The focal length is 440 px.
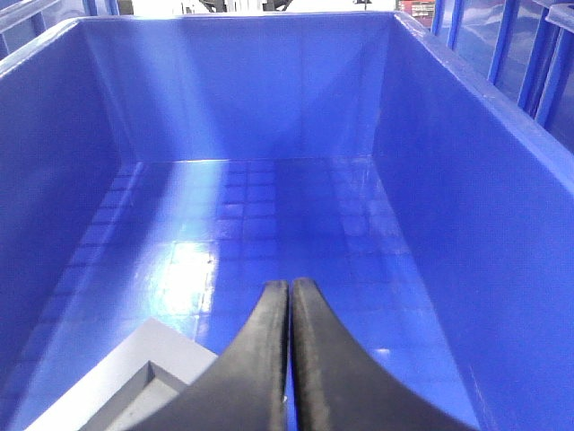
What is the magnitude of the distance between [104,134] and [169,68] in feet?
0.34

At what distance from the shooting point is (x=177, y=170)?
540mm

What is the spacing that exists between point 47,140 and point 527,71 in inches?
17.97

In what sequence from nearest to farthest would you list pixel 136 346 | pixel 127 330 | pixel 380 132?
pixel 136 346 < pixel 127 330 < pixel 380 132

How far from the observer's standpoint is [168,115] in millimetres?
519

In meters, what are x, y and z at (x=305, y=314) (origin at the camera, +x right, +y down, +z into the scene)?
(0.004, 0.025, 0.095)

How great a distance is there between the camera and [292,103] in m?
0.52

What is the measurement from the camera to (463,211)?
301 millimetres

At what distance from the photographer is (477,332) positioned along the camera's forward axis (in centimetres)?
28.2

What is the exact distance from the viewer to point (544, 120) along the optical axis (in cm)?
42.9

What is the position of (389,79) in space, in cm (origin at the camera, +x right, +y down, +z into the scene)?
(10.9, -12.7, 47.1)

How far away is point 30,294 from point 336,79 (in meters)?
0.36

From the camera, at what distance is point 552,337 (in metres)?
0.21

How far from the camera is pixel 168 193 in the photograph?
499mm

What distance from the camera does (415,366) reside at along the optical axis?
0.32 m

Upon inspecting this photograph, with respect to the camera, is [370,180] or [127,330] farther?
[370,180]

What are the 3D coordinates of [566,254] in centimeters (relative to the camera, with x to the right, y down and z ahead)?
(12.4, 2.4, 19.9)

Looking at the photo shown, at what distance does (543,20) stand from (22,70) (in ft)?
1.63

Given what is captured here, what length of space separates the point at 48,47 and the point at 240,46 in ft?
0.60

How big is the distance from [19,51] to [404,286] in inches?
14.84

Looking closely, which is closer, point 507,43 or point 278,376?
point 278,376

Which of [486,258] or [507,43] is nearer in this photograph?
[486,258]

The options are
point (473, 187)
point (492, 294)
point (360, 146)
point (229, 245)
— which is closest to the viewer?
point (492, 294)
